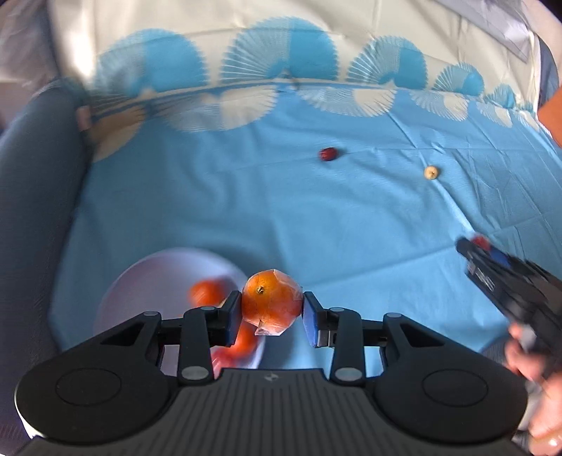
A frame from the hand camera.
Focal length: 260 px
Query: When you look at this photo, can you tell me which of the two, the spot at pixel <364, 178> or the spot at pixel <443, 347>, is positioned farther away from the camera that took it?
Result: The spot at pixel <364, 178>.
Query: Assess if the spot at pixel <87, 225> is at a larger distance from the camera than the spot at pixel <251, 82>. Write 1 for yes and 0 for no.
Result: 0
Query: please estimate depth for the spot at pixel <287, 147>
(Unit: centimetres)
Result: About 43.5 cm.
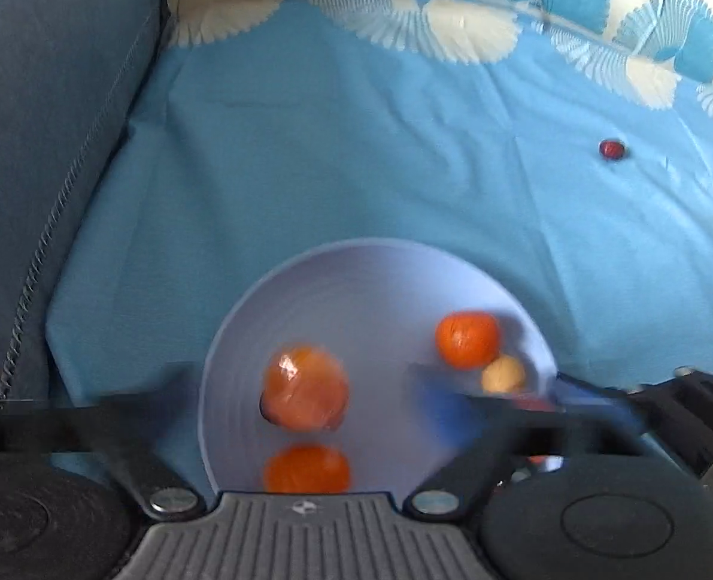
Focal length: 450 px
Query: When you look at this photo, can you tell me which of the two, the spot at pixel <119, 355> or the spot at pixel <415, 232>, is positioned farther away from the camera that took it?
Result: The spot at pixel <415, 232>.
Query: please estimate depth for the spot at pixel <281, 291>
(Unit: centimetres)
Result: About 23.6 cm.
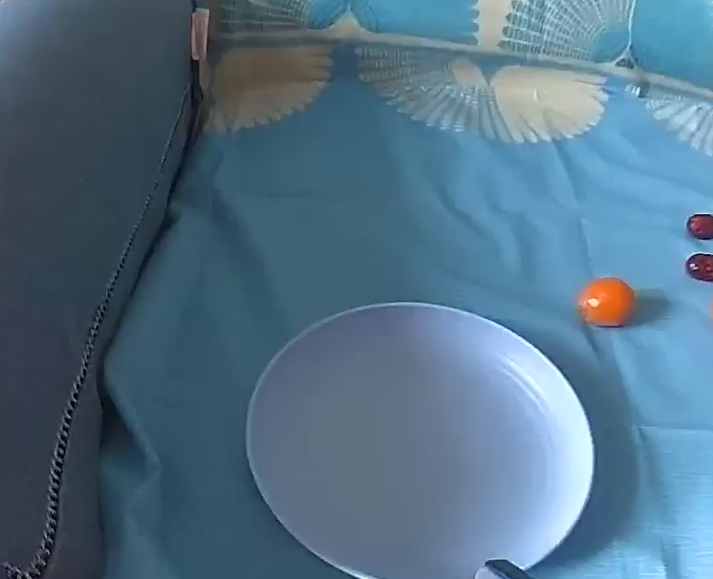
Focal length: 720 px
Query: When you look at this photo, can you tell me which of the two, the spot at pixel <514, 105> or the spot at pixel <334, 412>, is positioned farther away from the camera that took it?
Result: The spot at pixel <514, 105>.
Query: please estimate depth for the spot at pixel <589, 154>
(Unit: centimetres)
Result: About 64.9 cm.
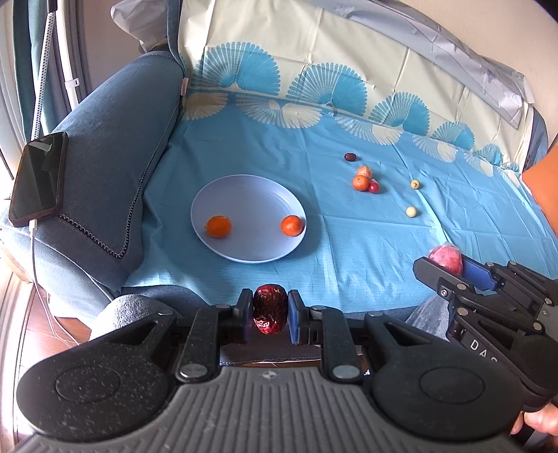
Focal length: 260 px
Query: When you look at this photo, can you tell me which of the two, the spot at pixel <119, 94> or the spot at pixel <420, 162>, is positioned farther away from the camera that took it?
Result: The spot at pixel <420, 162>.
Query: please estimate depth for the spot at pixel <392, 116>
(Unit: centimetres)
Result: About 77.8 cm.
